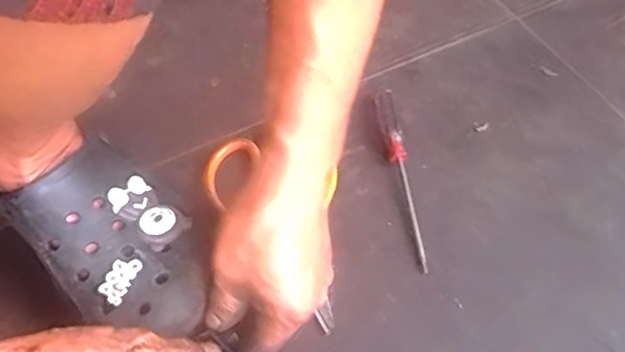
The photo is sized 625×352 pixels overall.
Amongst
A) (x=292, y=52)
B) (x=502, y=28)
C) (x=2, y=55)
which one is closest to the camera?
(x=2, y=55)

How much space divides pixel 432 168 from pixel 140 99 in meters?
0.27

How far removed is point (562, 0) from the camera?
0.58 meters

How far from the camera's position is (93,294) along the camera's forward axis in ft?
1.13

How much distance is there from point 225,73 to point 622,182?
1.171ft

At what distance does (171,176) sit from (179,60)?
110mm

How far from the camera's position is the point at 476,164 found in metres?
0.47

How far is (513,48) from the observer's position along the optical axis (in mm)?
541

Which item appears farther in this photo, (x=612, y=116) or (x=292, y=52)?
(x=612, y=116)

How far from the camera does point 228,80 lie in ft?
1.74

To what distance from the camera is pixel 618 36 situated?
1.794 ft

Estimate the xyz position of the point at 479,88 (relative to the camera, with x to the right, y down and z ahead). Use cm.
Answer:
(15.3, -8.0, 51.3)

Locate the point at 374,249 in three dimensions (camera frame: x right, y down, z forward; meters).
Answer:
(0.046, 0.054, 0.419)

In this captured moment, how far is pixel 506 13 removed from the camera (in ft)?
1.87

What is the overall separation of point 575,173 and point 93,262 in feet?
1.21

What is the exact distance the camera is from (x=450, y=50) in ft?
1.78

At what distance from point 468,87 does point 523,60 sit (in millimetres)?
67

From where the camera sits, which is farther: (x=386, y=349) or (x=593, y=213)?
(x=593, y=213)

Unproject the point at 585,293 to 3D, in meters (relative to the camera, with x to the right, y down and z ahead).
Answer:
(0.195, 0.084, 0.400)

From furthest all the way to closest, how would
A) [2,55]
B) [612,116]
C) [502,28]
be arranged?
1. [502,28]
2. [612,116]
3. [2,55]

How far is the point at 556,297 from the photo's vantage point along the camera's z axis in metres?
0.40

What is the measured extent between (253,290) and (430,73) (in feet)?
0.97

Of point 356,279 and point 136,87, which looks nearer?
point 356,279
